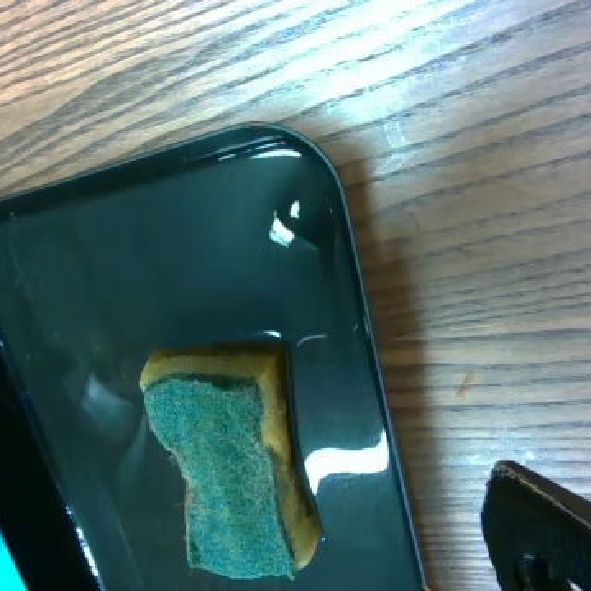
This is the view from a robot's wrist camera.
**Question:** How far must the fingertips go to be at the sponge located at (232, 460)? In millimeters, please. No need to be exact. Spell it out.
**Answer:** one hundred nine millimetres

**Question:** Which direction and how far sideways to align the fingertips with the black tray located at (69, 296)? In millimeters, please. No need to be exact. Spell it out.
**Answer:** left by seventy millimetres

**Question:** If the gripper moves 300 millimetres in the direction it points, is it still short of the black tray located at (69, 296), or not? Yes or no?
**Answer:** no

